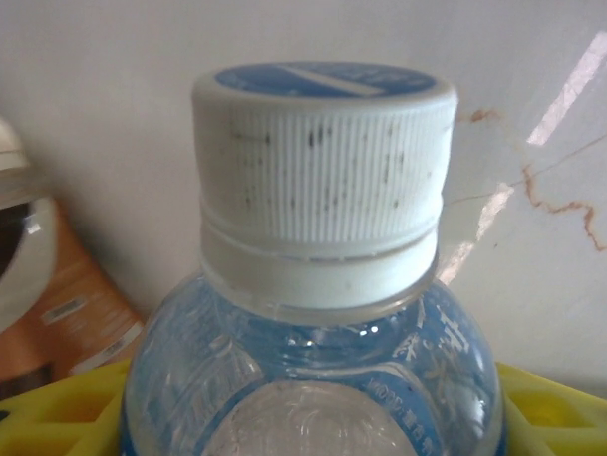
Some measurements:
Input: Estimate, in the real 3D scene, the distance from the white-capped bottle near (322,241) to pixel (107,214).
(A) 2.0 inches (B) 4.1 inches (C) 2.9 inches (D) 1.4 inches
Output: B
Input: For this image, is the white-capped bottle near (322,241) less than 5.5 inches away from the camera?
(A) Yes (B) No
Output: A
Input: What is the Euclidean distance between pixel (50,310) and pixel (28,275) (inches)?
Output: 0.5 inches.
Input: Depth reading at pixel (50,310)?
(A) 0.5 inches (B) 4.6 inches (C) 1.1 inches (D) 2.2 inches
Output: B
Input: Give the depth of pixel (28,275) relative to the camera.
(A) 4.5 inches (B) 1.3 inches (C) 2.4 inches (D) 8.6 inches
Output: A
